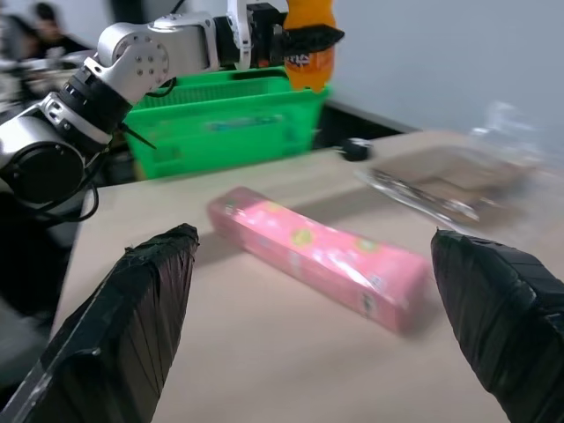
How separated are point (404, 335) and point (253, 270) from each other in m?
0.172

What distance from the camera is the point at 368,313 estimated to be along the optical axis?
321 mm

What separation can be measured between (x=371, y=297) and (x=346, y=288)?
0.025 metres

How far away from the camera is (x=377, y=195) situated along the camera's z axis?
52.6cm

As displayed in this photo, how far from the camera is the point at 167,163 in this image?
0.623m

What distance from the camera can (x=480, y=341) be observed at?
7.4 centimetres

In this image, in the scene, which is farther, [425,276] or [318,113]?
[318,113]

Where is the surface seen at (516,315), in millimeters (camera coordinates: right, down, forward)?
(45, 19, 64)

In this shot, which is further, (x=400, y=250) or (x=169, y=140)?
(x=169, y=140)

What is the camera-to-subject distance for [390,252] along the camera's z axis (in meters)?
0.314

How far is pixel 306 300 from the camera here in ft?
1.152

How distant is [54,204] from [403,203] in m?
0.430

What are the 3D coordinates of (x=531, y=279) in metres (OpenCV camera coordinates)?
(0.049, 0.013, 0.065)

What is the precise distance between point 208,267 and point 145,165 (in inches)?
11.64

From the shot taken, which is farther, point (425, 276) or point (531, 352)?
point (425, 276)

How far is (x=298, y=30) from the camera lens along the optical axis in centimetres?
36.2

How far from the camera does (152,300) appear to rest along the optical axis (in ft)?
0.226
